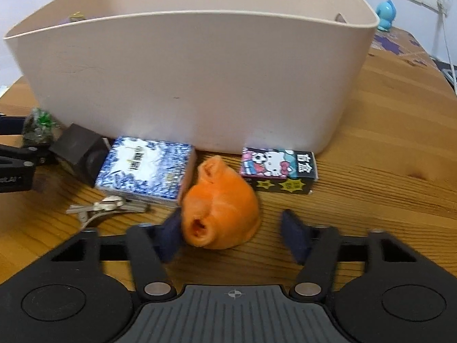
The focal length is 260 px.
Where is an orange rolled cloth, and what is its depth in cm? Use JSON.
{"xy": [220, 205], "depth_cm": 13.5}
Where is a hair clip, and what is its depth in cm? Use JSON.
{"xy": [106, 206], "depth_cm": 15.0}
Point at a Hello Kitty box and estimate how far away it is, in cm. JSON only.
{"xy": [278, 169], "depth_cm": 16.3}
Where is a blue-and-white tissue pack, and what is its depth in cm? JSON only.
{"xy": [143, 166], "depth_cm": 16.4}
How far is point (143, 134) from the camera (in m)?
0.18
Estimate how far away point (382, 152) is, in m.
0.20
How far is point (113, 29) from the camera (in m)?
0.11
